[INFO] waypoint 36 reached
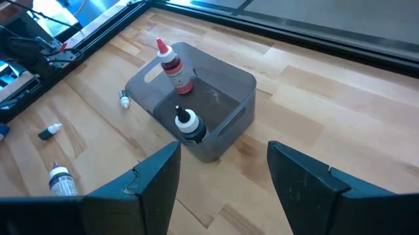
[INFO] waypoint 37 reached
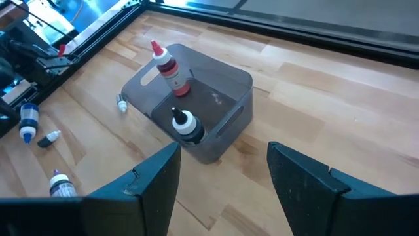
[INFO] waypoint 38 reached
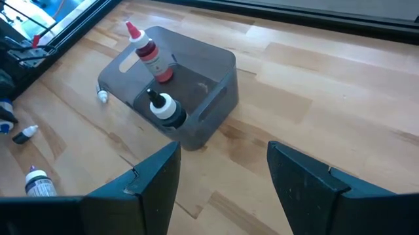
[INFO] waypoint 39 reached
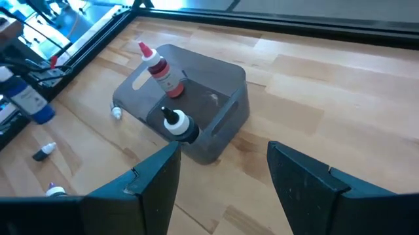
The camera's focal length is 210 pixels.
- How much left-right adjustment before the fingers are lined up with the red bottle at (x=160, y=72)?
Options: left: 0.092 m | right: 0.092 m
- left: 0.092 m
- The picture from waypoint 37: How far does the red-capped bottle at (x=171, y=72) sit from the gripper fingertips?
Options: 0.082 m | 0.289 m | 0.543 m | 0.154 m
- 0.289 m
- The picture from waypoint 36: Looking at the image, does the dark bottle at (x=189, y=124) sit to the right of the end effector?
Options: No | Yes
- No
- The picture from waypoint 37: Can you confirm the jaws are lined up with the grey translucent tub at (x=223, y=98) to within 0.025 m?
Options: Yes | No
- No
